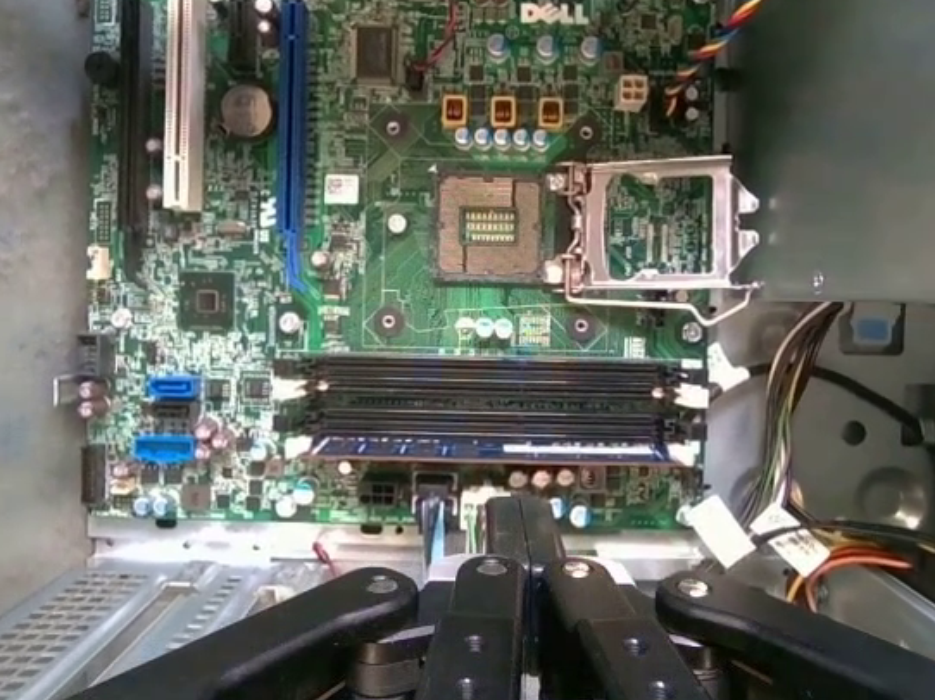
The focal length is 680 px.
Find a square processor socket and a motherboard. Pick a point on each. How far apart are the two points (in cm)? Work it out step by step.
Square processor socket: at (487, 214), depth ≈ 26.6 cm
Motherboard: at (363, 111), depth ≈ 26.7 cm
Offset across the image ≈ 6.4 cm
Depth offset = 26.7 - 26.6 = 0.1 cm
Distance = sqrt(offset across the image^2 + depth offset^2) = sqrt(6.4^2 + 0.1^2) = 6.4 cm
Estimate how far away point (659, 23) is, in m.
0.265
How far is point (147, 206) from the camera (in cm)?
26.7
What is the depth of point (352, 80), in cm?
26.7
